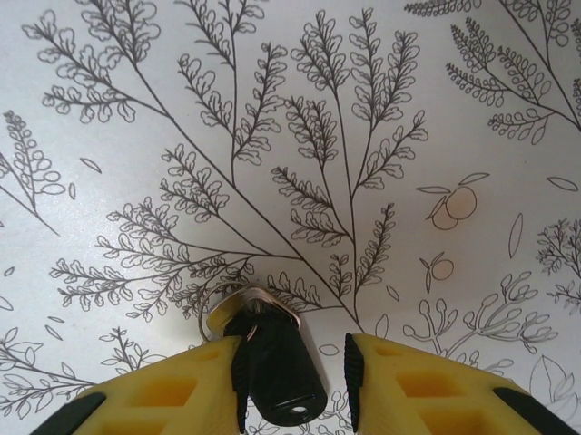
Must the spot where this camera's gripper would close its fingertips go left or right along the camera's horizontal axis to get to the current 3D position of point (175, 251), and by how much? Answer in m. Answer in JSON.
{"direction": "left", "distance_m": 0.031}

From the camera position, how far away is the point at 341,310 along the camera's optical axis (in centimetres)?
10.3

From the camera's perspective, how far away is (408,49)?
7.9 centimetres

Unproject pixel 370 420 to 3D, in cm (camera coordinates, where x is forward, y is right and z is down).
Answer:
(6.9, 1.5, 4.0)

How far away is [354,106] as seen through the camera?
8.3cm

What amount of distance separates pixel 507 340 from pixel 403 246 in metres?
0.055

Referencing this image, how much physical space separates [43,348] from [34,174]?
4.9 centimetres

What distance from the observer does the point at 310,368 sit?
94mm

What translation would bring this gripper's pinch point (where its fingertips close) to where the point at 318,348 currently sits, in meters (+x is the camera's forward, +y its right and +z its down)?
(0.014, 0.006, 0.004)

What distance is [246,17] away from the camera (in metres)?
0.073

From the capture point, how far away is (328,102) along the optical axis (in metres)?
0.082

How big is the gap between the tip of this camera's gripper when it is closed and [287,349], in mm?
3

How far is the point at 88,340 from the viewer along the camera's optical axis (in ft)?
0.316

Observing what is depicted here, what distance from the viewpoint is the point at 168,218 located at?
0.087 m

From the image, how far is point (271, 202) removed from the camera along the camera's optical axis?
0.291ft

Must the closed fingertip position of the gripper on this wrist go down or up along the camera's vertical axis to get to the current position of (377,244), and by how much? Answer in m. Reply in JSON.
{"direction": "up", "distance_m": 0.028}

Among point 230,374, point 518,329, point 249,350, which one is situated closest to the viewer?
point 230,374

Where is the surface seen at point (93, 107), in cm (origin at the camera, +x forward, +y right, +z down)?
(7.6, -4.3, -2.4)

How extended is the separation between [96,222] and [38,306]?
30 mm

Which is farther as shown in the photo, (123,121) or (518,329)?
(518,329)

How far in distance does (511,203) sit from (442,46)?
47 mm

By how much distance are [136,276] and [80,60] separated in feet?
0.169

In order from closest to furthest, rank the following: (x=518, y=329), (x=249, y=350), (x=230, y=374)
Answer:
1. (x=230, y=374)
2. (x=249, y=350)
3. (x=518, y=329)

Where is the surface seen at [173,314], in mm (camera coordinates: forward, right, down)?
(97, -33, 27)

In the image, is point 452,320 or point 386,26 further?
point 452,320

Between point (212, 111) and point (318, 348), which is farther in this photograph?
point (318, 348)

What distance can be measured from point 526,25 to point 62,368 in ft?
0.486
